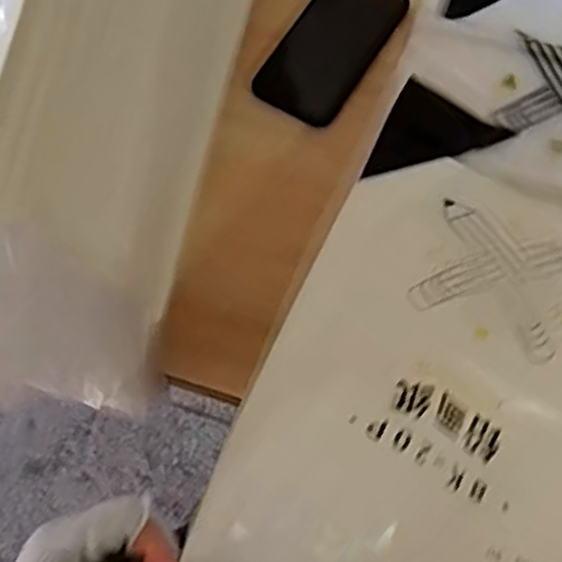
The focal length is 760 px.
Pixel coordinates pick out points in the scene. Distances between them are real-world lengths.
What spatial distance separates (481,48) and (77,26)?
374 mm

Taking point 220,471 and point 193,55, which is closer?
point 220,471

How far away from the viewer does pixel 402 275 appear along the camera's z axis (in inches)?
20.39

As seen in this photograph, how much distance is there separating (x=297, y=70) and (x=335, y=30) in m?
0.050

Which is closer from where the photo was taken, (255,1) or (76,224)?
(76,224)

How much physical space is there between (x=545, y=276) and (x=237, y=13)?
0.334 meters

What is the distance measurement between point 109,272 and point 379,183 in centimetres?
22.2

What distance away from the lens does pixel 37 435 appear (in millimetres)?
1404

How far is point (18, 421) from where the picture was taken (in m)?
1.411

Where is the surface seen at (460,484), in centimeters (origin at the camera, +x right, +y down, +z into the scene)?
(11.1, 12.6, 45.8)

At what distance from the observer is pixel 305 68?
2.089 feet

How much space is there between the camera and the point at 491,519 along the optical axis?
0.452 m

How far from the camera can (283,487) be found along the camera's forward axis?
43.2 centimetres

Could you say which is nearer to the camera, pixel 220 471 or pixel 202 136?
pixel 220 471

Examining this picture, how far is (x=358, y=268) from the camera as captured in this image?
52.7 cm

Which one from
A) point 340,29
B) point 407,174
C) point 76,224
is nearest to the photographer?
point 76,224

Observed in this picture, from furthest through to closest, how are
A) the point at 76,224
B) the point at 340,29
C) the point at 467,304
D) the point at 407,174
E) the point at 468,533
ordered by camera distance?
the point at 340,29
the point at 407,174
the point at 467,304
the point at 468,533
the point at 76,224

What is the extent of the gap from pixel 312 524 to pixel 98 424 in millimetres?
1035

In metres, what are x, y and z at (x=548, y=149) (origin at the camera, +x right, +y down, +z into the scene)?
(0.216, -0.106, 0.590)

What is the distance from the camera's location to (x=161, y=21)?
48.7 centimetres

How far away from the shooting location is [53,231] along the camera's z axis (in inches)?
14.54

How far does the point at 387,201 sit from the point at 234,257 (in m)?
0.128

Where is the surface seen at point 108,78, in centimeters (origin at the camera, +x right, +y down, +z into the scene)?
(-8.9, -10.7, 41.1)
